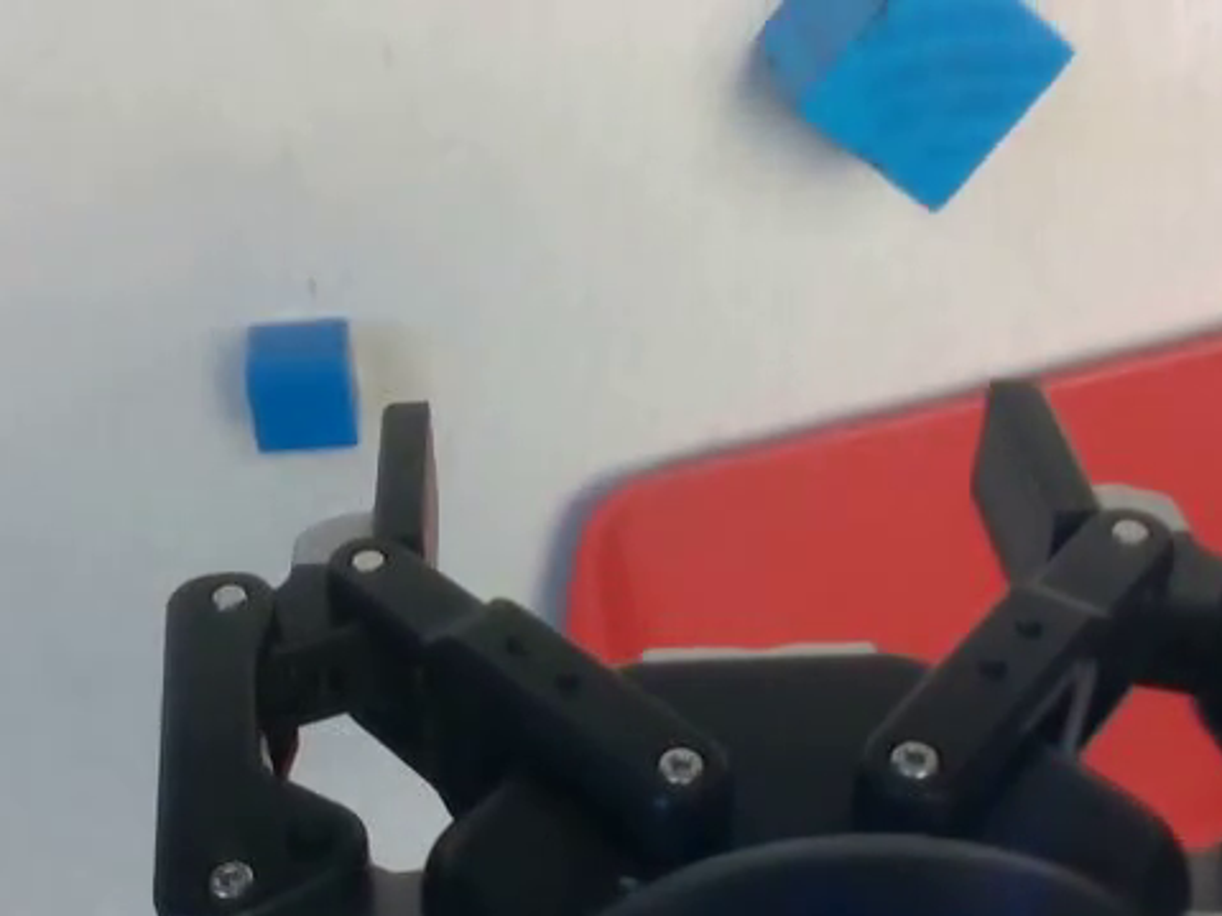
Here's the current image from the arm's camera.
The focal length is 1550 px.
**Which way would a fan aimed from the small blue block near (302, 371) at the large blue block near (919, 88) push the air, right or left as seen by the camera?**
right

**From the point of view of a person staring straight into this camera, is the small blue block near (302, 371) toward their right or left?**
right

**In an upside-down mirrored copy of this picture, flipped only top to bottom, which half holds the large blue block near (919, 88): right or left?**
right

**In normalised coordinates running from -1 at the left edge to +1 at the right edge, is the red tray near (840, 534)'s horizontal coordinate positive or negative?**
positive

